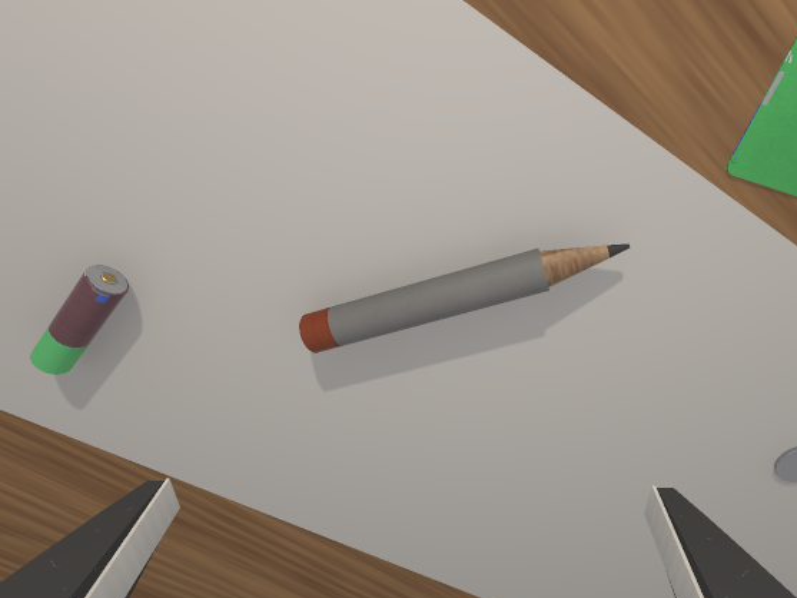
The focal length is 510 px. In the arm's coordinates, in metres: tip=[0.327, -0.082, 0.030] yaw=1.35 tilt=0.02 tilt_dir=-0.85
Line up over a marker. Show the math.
Marker: at (448, 295)
Spot straight below the gripper: (435, 311)
Error right in the image ≈ 0.005 m
Error up in the image ≈ 0.005 m
Image right, in the arm's axes = (cos(yaw), sin(yaw)) = (cos(1.35), sin(1.35)) = (0.219, 0.976)
Image up, in the arm's axes = (-sin(yaw), cos(yaw)) = (-0.976, 0.219)
Move = error right × image right + error up × image up = 0.005 × (0.219, 0.976) + 0.005 × (-0.976, 0.219) = (-0.004, 0.006) m
New position = tip + move = (0.327, -0.082) + (-0.004, 0.006) = (0.323, -0.076) m
Distance to move = √((-0.004)² + 0.006²) = 0.007 m
Lined up already (within 0.02 m)? 0.007 < 0.02, so yes
